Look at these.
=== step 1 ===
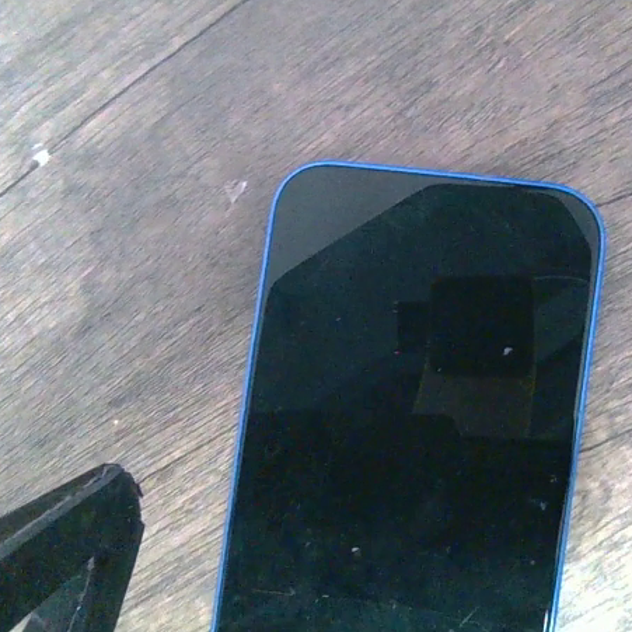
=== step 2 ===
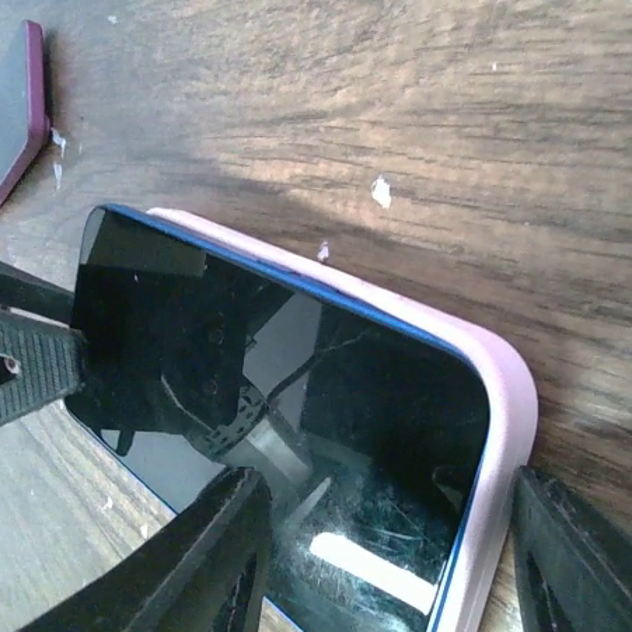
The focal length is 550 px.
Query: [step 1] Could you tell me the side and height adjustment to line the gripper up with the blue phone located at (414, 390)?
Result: Adjust 0.5 centimetres right and 0.6 centimetres up.
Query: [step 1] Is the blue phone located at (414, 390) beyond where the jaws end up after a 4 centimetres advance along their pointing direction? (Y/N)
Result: N.
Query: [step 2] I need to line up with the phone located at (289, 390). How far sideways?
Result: Probably 2.2 centimetres left.
